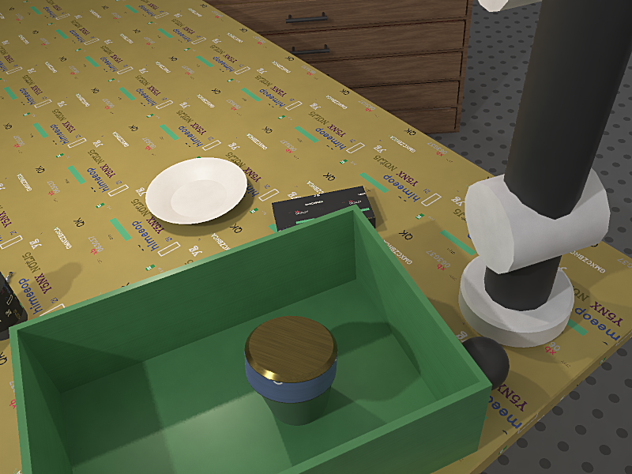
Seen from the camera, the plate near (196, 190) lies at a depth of ninety-two centimetres.
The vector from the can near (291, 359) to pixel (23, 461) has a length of twenty-three centimetres.
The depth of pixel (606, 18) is forty-four centimetres.
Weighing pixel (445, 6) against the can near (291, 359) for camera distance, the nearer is the can near (291, 359).
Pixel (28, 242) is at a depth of eighty-seven centimetres.
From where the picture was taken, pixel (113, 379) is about seventy centimetres away.
